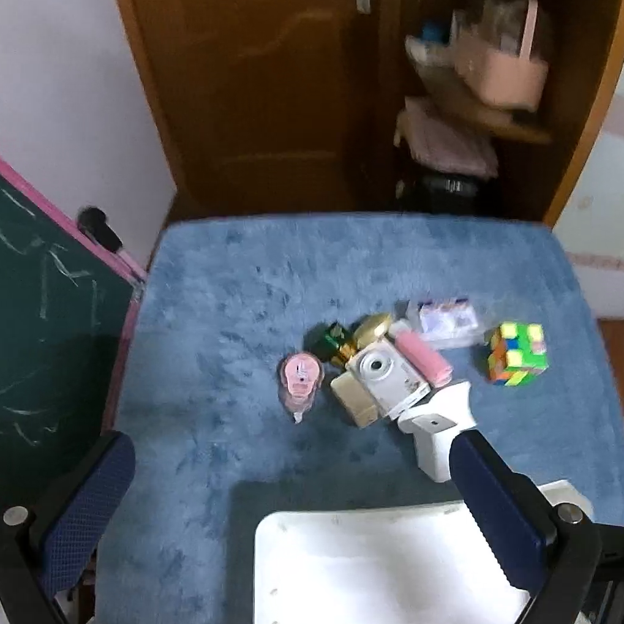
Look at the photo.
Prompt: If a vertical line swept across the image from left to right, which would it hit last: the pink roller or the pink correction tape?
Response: the pink roller

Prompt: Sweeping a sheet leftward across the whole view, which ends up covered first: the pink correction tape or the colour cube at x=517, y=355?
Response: the colour cube

